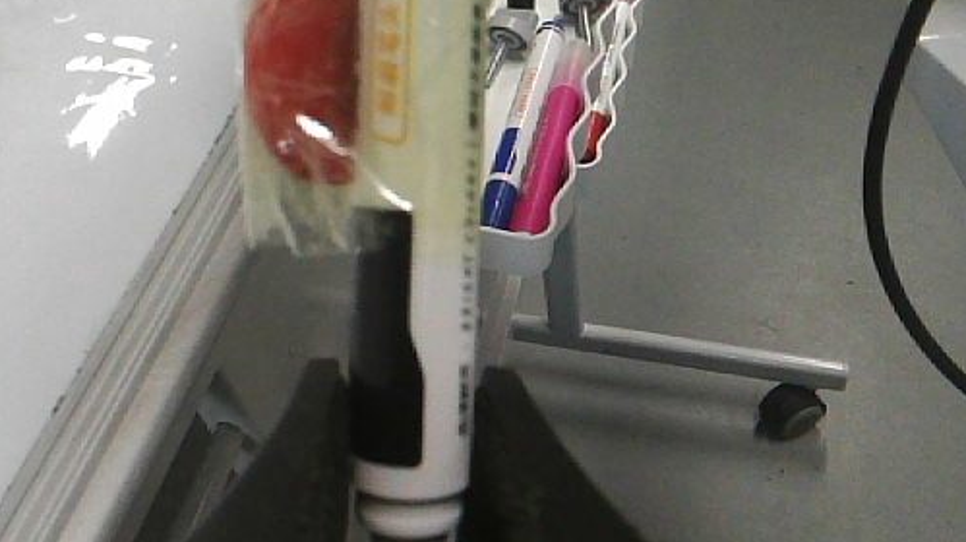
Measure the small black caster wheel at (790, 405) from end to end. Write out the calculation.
Real size: about 6.0 cm
Edge pixels: (790, 384), (790, 440)
Apparent size = 440 - 384 = 56 px
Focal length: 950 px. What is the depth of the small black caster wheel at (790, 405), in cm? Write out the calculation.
Depth = focal length * real size / apparent size = 950 * 6.0 / 56 = 101.8 cm
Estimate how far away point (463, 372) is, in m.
0.104
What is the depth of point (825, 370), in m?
1.061
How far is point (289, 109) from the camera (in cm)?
10.8
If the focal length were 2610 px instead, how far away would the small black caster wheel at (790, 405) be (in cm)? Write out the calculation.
Depth = focal length * real size / apparent size = 2610 * 6.0 / 56 = 279.6 cm
